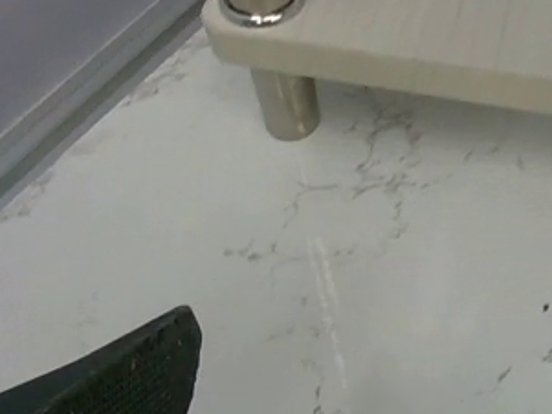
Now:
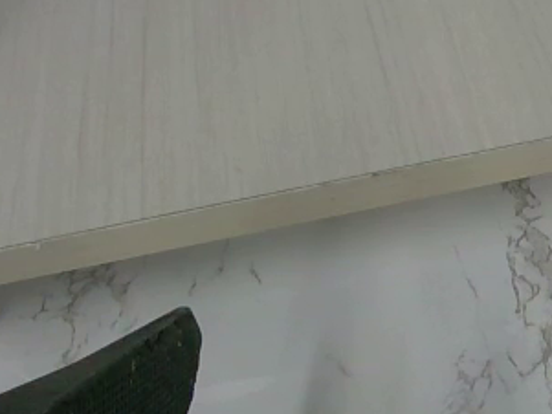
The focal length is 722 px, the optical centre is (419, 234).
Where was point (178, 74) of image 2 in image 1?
out of view
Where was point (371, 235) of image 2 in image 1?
out of view
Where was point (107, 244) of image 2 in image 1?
[457, 81]
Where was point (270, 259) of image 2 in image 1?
[535, 156]
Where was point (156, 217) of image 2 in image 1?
[503, 73]
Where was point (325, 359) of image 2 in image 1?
out of view
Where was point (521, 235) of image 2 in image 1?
out of view
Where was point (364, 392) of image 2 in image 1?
out of view
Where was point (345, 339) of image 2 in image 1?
out of view
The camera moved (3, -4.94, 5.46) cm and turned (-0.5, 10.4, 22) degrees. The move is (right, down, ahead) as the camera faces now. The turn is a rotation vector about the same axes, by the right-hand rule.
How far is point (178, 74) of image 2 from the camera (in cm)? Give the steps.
Same point in image 1: out of view, so can't triangulate
Depth ≈ 20.9 cm
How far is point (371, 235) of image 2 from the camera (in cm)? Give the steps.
Same point in image 1: out of view, so can't triangulate
Depth ≈ 25.3 cm
